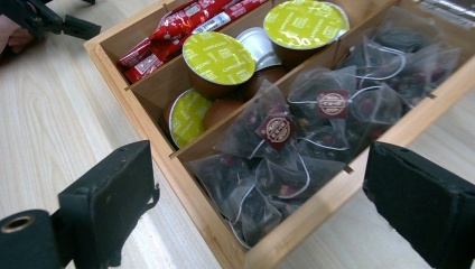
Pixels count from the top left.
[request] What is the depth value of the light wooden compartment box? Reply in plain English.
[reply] The camera depth at the light wooden compartment box is 0.114 metres.
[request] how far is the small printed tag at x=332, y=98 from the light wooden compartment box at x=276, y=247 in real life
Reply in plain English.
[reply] The real-world distance between the light wooden compartment box at x=276, y=247 and the small printed tag at x=332, y=98 is approximately 0.104 metres.
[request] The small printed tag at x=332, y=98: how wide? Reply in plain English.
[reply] A grasp on the small printed tag at x=332, y=98 requires a jaw opening of about 0.019 metres.
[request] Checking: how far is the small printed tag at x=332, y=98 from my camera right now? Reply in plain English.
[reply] The camera depth at the small printed tag at x=332, y=98 is 0.166 metres.
